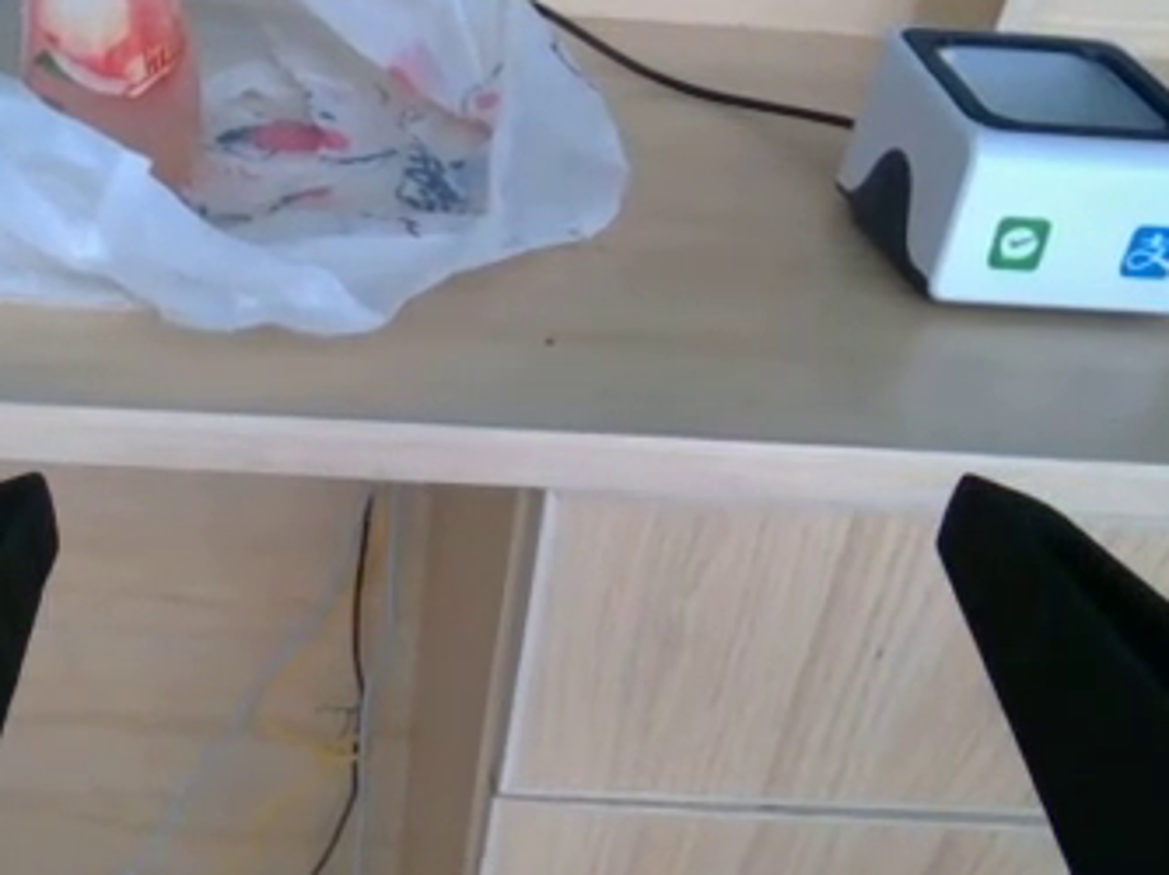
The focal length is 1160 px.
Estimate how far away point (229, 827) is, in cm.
116.1
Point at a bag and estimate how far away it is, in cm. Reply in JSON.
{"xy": [411, 162], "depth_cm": 46.8}
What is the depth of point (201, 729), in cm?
107.5
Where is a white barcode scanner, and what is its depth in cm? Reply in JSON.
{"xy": [1041, 183], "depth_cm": 37.9}
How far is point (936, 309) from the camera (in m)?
0.40
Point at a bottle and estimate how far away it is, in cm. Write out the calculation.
Pixel: (110, 64)
Opposite edges: (25, 50), (189, 42)
Size in pixels = √((189 − 25)² + (50 − 42)²) = 164 px
Actual size ≈ 5.8 cm
Depth = focal length × actual size / size in pixels = 1160 × 5.8 / 164 = 41.0 cm
